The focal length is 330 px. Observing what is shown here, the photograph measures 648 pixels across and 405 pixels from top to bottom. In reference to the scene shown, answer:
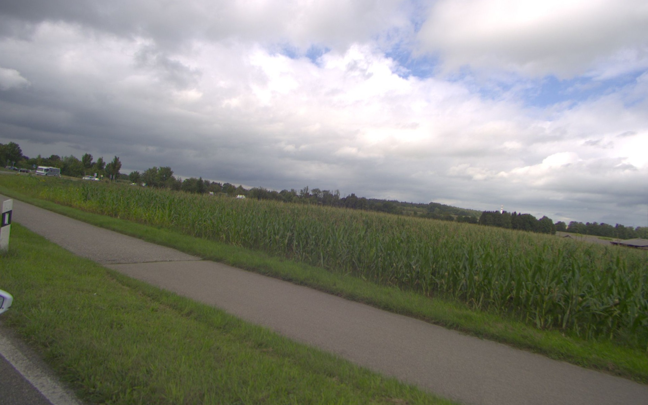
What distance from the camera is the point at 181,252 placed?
10462 mm

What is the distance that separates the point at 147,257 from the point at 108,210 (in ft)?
32.6

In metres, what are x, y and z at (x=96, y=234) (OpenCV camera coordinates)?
(-8.16, 0.77, 11.86)

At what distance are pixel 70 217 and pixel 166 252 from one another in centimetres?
898

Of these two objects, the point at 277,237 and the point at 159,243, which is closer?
the point at 159,243

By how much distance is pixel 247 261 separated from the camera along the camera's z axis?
9398 millimetres

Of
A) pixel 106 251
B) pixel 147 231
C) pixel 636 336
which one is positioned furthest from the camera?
pixel 147 231

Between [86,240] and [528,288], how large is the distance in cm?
1214

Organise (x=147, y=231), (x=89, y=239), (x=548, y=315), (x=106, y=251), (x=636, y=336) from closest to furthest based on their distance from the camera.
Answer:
(x=636, y=336), (x=548, y=315), (x=106, y=251), (x=89, y=239), (x=147, y=231)

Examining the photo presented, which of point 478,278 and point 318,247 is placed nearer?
point 478,278

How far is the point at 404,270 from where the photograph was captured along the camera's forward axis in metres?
8.76

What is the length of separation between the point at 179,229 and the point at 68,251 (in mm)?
6135

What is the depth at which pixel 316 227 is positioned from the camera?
1263 cm

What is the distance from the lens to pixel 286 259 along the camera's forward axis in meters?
10.4

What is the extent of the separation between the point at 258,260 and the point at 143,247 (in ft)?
13.2

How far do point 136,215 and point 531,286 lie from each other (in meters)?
15.7

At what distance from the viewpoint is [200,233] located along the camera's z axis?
1383cm

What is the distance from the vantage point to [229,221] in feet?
48.1

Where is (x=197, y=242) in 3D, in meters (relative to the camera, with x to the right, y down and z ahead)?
(-4.31, 1.00, 11.20)

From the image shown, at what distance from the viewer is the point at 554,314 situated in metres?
7.41

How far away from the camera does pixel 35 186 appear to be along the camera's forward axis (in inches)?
1158

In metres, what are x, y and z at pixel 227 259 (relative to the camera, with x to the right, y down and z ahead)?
(-2.83, 1.34, 9.64)

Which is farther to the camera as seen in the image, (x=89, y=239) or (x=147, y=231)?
(x=147, y=231)
